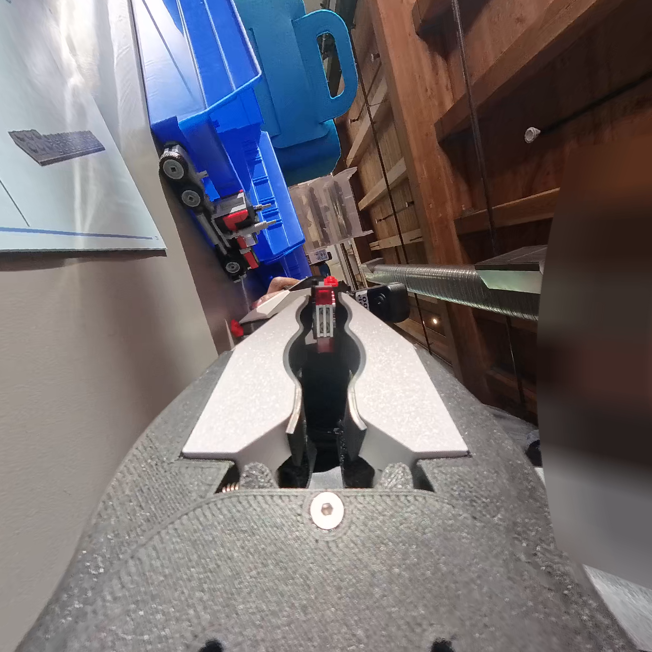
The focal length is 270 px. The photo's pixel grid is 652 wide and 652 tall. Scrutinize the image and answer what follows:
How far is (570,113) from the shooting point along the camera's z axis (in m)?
2.279

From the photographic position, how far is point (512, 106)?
275.8 centimetres

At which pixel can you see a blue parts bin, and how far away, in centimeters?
(211,88), 22.9 centimeters

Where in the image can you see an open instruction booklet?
(53, 141)

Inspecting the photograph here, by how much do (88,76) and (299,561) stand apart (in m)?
0.257

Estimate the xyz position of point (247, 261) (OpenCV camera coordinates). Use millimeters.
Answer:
(-89, -74, 313)

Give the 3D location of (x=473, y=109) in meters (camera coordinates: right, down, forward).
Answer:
(1.368, -2.004, 2.536)

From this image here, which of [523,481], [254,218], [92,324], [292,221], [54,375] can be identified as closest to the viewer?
[523,481]

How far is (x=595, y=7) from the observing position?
172.3cm

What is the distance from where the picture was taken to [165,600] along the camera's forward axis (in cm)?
4.1

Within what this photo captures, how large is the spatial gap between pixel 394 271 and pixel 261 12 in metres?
4.679

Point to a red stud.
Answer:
(330, 281)

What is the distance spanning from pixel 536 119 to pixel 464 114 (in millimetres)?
723

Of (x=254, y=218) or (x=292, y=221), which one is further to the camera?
(x=292, y=221)

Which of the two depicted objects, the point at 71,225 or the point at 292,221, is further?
the point at 292,221

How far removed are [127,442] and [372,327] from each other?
0.101 m

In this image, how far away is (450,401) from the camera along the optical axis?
0.076 m

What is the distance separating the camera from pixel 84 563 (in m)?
0.047

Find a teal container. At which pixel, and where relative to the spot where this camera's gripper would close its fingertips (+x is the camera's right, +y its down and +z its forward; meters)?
(307,77), offset (-0.040, -0.503, 0.420)

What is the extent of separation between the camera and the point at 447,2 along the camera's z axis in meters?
2.999

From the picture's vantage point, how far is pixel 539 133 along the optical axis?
2.568m
